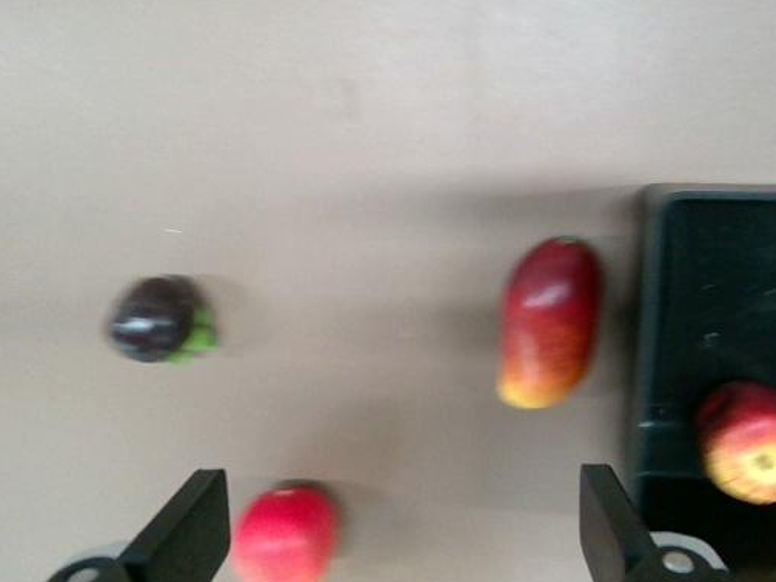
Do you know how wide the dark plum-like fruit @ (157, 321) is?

about 74 millimetres

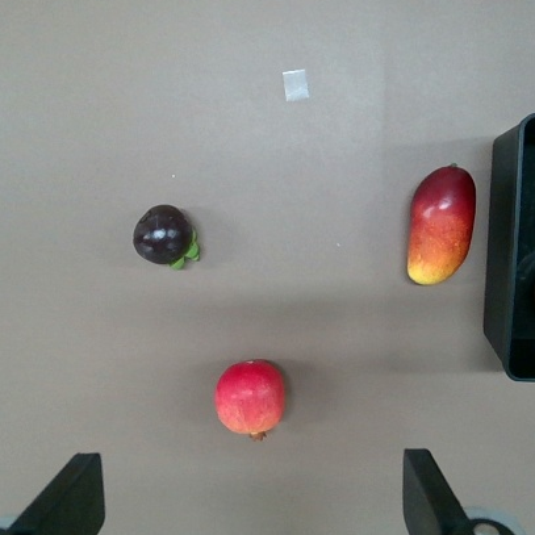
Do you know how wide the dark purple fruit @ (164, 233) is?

about 59 millimetres

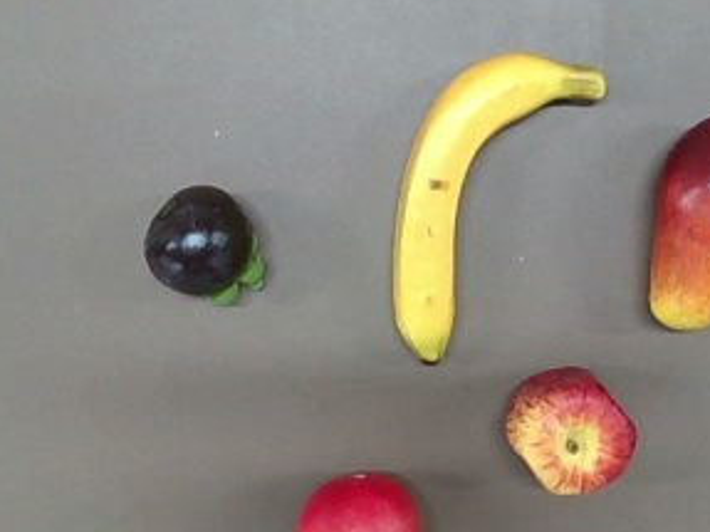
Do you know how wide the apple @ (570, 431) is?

about 61 millimetres

